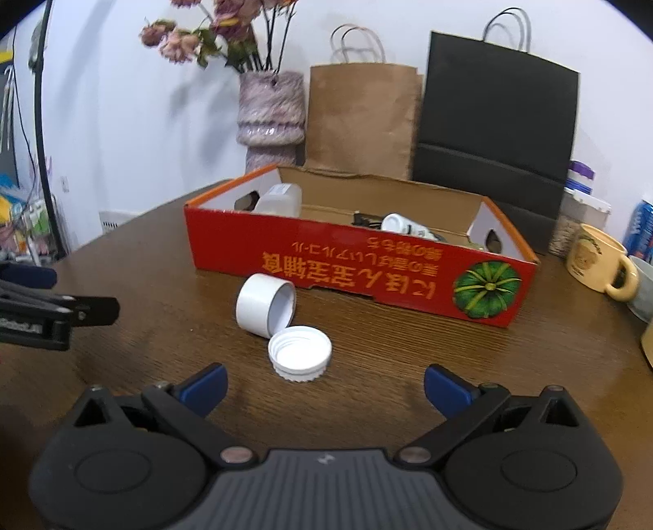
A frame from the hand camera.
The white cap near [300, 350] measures 4 cm across.
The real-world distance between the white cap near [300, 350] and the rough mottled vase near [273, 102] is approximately 46 cm.
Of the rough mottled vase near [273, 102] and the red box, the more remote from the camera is the rough mottled vase.
